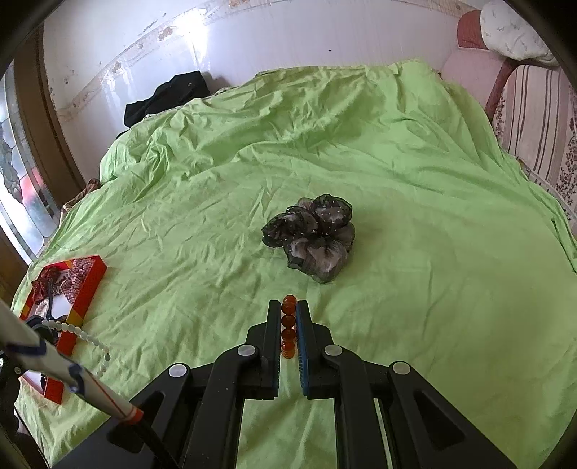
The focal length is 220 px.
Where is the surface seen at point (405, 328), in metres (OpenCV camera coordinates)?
(0.100, 0.065, 0.156)

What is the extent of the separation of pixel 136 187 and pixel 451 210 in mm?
654

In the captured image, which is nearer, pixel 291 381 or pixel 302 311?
pixel 302 311

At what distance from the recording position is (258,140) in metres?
0.41

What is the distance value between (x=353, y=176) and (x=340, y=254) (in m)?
0.19

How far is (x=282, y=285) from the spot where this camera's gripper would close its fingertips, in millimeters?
91

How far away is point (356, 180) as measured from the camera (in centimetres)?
32.8

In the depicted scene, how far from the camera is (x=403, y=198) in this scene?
271mm

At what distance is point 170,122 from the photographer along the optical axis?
0.46m

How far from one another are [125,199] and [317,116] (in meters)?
0.49

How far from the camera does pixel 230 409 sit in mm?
51

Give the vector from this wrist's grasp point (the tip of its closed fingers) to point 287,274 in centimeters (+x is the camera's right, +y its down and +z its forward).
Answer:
(0.2, -1.0, 10.0)

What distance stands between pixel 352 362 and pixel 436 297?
0.15 m

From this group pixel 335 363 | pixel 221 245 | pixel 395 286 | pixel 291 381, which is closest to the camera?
pixel 335 363

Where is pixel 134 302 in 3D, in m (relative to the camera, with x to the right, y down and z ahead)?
(-0.191, 0.068, 0.229)

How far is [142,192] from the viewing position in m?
0.46

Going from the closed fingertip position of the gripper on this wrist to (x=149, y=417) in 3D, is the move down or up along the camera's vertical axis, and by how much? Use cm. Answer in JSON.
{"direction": "down", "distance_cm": 1.7}

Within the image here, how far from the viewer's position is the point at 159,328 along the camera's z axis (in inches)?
7.72

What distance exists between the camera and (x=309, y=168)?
37.0 cm

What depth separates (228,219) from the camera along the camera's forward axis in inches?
12.24

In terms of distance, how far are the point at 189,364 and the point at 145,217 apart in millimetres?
331

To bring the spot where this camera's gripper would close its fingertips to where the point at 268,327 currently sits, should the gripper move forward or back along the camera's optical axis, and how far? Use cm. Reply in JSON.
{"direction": "back", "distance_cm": 3.6}

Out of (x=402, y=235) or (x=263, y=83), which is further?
(x=263, y=83)

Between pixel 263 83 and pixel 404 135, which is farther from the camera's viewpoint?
pixel 263 83

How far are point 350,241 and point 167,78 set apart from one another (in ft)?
2.91

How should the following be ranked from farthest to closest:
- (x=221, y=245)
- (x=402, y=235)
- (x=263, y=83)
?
(x=263, y=83) → (x=221, y=245) → (x=402, y=235)

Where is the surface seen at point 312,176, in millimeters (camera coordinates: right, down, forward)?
(47, -122, 358)
